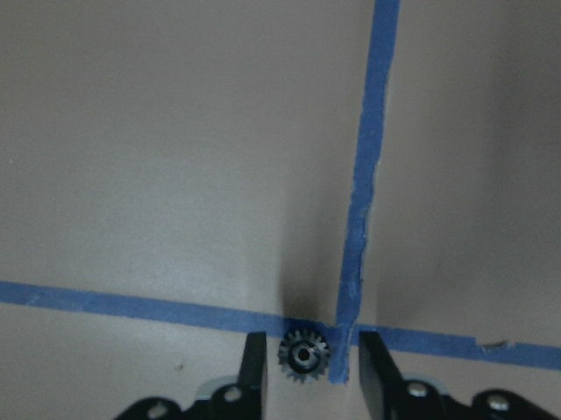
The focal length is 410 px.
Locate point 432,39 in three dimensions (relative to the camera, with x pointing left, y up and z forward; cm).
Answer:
(-6.1, 6.9, 16.5)

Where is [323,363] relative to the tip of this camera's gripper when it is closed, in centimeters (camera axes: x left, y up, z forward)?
(-0.6, -0.8, 1.4)

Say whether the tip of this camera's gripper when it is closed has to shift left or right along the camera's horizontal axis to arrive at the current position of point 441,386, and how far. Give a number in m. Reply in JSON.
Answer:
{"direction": "right", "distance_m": 0.056}

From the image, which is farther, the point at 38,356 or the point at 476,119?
the point at 38,356

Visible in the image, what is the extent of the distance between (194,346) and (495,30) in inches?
7.25

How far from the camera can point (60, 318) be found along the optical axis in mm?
187

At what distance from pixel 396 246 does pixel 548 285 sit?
65 mm

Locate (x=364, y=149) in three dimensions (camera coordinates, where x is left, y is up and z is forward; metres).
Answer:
(-0.034, 0.026, 0.171)

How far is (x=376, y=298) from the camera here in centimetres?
17.6

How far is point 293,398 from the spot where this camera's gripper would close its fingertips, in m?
0.035

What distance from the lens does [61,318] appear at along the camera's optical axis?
18.7 centimetres

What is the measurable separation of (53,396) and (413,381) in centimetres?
16.8

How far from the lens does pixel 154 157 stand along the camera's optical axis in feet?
0.583

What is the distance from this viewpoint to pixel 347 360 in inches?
7.02

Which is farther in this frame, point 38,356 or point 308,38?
point 38,356

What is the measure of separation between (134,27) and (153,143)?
4.9cm

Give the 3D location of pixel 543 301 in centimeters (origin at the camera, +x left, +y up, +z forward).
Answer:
(-11.0, -3.9, 17.1)

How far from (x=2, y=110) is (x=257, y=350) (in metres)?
0.155

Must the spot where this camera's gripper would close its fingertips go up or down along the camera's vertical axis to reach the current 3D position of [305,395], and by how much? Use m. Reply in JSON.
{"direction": "down", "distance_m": 0.025}

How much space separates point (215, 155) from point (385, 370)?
0.352ft

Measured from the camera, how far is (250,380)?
0.399 feet

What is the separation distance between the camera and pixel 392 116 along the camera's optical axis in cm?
16.9

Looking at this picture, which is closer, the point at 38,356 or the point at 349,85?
the point at 349,85

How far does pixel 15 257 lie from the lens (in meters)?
0.187

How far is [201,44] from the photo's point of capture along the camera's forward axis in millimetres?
172
